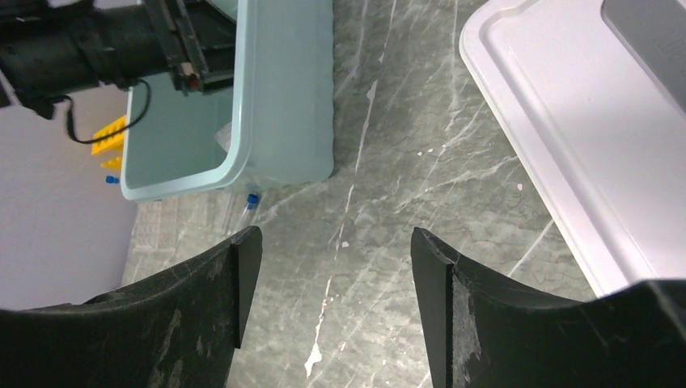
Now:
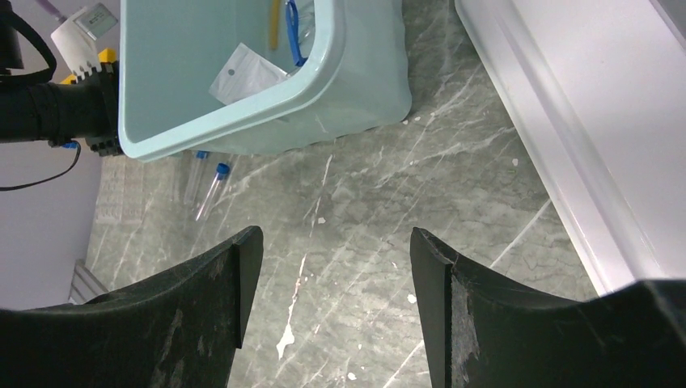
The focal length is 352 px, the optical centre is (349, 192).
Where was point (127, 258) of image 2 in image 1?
hidden
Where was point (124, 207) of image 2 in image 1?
[159, 236]
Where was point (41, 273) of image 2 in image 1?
[80, 300]
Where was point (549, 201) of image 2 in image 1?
[552, 221]
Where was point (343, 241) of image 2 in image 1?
[366, 263]
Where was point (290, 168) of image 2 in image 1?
[315, 197]
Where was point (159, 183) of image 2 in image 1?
[192, 213]
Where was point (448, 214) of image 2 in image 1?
[462, 235]
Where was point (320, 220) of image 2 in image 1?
[344, 244]
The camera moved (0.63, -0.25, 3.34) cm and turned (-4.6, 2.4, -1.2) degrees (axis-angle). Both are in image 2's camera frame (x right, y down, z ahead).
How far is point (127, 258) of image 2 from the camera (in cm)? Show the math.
Same point in image 1: hidden, so can't triangulate
Depth ~ 55.5 cm
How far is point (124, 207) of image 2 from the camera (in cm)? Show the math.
Same point in image 1: (159, 236)
Lens distortion: small
Corrected for the turn = (159, 236) rotated by (4.6, -2.4, 1.2) degrees = (140, 204)
Disparity in x = 140 - 124 = 16 px
Pixels from centre = 140 - 349 = -209 px
Depth = (focal length * move right - pixels from centre * move ahead) / disparity = (352 * 0.63 - (-209) * 3.34) / 16 = (221.76 - (-698.06)) / 16 = 919.82 / 16 = 57.5 cm
